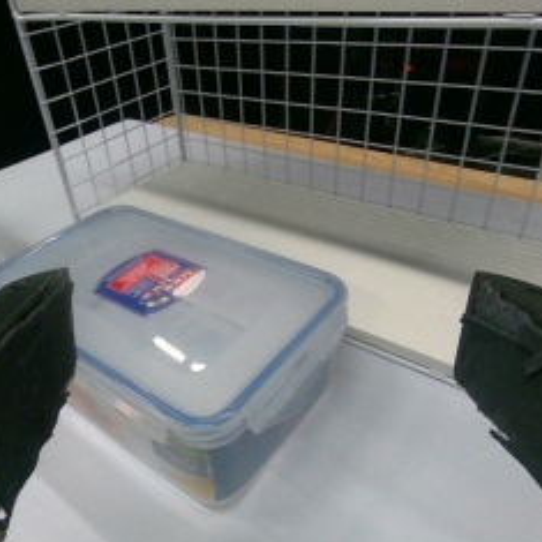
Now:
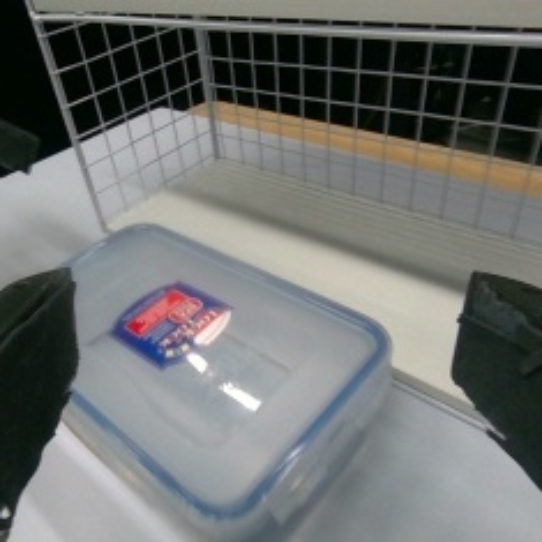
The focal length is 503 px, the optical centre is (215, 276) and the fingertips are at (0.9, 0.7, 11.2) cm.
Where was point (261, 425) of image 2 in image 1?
[234, 356]
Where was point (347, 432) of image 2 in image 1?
[310, 361]
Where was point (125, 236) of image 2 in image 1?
[103, 217]
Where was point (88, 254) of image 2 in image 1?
[67, 233]
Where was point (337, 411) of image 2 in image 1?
[301, 344]
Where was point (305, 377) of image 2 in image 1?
[272, 319]
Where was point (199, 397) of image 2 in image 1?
[179, 337]
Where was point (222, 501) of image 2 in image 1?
[203, 414]
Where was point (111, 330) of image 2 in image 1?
[96, 289]
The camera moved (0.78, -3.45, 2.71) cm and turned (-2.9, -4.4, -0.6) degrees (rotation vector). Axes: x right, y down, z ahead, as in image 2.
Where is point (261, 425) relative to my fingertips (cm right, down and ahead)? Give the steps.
Match in image 1: (234, 356)
Lens distortion: small
Without the rotation = (234, 356) rotated by (2.9, 4.4, 0.6) degrees = (272, 331)
Disparity in y = 331 − 425 = -94 px
Pixels from centre = 331 − 276 = 55 px
Depth = (focal length × move down − pixels from centre × move ahead) ÷ disparity = (503 × (-3.45) − 55 × 2.71) ÷ (-94) = (-1735.35 − 149.05) ÷ (-94) = -1884.4 ÷ (-94) = 20.0 cm
Right of the camera = (x − centre x) × depth ÷ focal length = (261 − 215) × 20.0 ÷ 503 = 1.8 cm
Down from the camera = (y − centre y) × depth ÷ focal length = (425 − 276) × 20.0 ÷ 503 = 5.9 cm
From the fingertips = (right, down, depth) − fingertips = (1.8, 5.9, 20.0) − (0.9, 0.7, 11.2) = (0.9, 5.2, 8.8) cm
Between the fingers? no
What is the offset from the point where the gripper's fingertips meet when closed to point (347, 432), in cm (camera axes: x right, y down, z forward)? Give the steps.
Match in image 1: (310, 361)
Lens distortion: small
Without the rotation = (310, 361) rotated by (2.9, 4.4, 0.6) degrees = (349, 337)
Disparity in y = 337 − 432 = -95 px
Pixels from centre = 337 − 276 = 61 px
Depth = (focal length × move down − pixels from centre × move ahead) ÷ disparity = (503 × (-3.45) − 61 × 2.71) ÷ (-95) = (-1735.35 − 165.31) ÷ (-95) = -1900.66 ÷ (-95) = 20.0 cm
Right of the camera = (x − centre x) × depth ÷ focal length = (347 − 215) × 20.0 ÷ 503 = 5.2 cm
Down from the camera = (y − centre y) × depth ÷ focal length = (432 − 276) × 20.0 ÷ 503 = 6.2 cm
From the fingertips = (right, down, depth) − fingertips = (5.2, 6.2, 20.0) − (0.9, 0.7, 11.2) = (4.3, 5.5, 8.8) cm
Between the fingers? no
